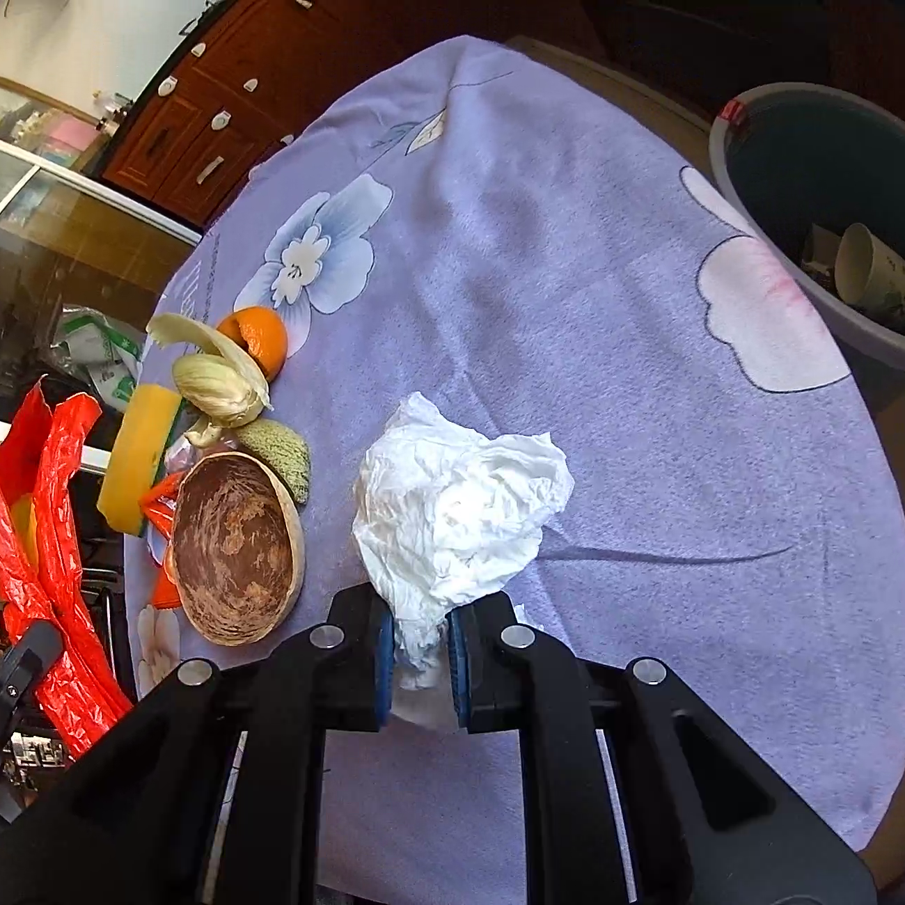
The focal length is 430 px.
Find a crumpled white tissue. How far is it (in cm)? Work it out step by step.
Location: (454, 509)
Opposite edges: (355, 512), (502, 590)
Size in the image = √((502 − 355)² + (590 − 512)²) = 166 px
Physical size ≈ 3.9 cm
Distance = focal length × physical size / size in the image = 430 × 3.9 / 166 = 10.1 cm
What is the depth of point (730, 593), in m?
0.100
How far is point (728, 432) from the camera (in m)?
0.110
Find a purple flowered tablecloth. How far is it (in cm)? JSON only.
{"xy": [566, 279], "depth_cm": 15.8}
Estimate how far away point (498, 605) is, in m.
0.090
